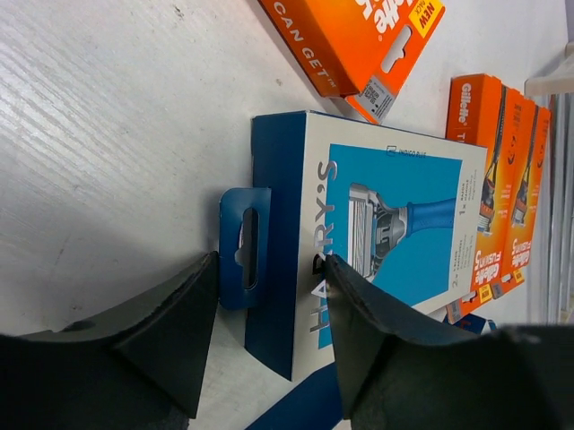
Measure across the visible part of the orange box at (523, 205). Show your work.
Physical span ≈ 19.4 cm
Edge pixels: (512, 289), (538, 107)
Apparent span = sqrt((538 - 512)^2 + (289 - 107)^2) = 184 px
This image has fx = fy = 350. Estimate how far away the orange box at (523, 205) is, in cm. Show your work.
Distance = focal length * physical span / apparent span = 350 * 19.4 / 184 = 36.9 cm
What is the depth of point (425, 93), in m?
0.25
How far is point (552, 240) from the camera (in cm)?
56.3
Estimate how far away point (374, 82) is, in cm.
18.1
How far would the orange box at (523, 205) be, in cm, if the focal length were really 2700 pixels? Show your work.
Distance = focal length * physical span / apparent span = 2700 * 19.4 / 184 = 284.7 cm
